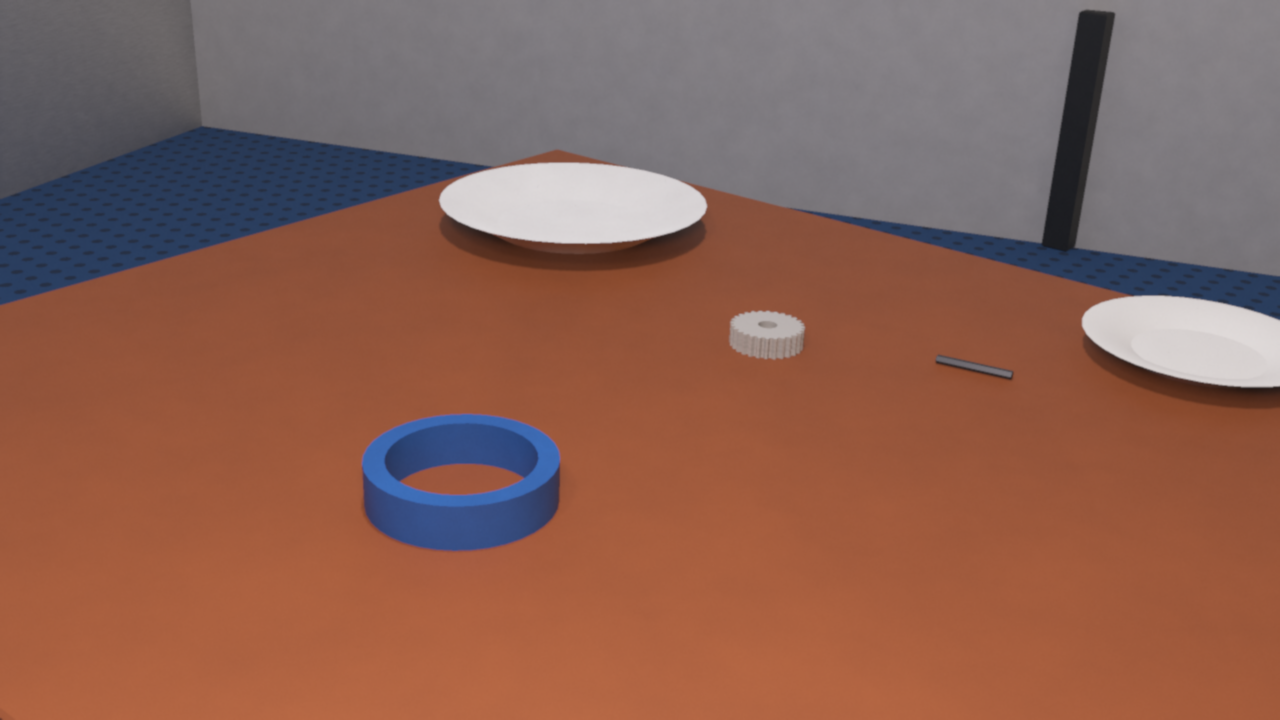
Q: Which one is deeper in the image, the spot at (672,642) or the spot at (190,199)?
A. the spot at (190,199)
B. the spot at (672,642)
A: A
Q: Which one is closer up, the plate at (573,206) or the spot at (440,546)?
A. the spot at (440,546)
B. the plate at (573,206)
A: A
Q: Which is the more distant of the gear at (767,334) and the spot at (575,21)?
A. the spot at (575,21)
B. the gear at (767,334)
A: A
Q: Tell me the distance between the camera and the spot at (189,385).
A. 0.488 metres
B. 0.806 metres
A: B
Q: what is distance of the spot at (705,261) to the camera
A. 2.113 metres
B. 1.036 metres
A: B
